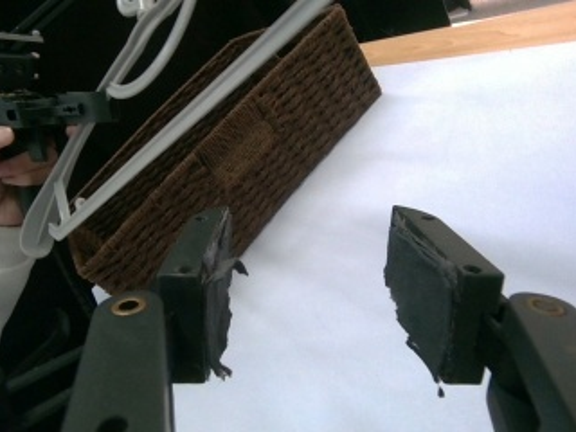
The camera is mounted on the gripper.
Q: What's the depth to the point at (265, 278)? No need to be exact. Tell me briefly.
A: Roughly 39 centimeters.
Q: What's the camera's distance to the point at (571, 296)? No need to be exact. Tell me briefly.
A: 22 centimeters, roughly.
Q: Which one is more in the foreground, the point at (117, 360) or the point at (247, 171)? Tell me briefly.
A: Pretty sure it's the point at (117, 360).
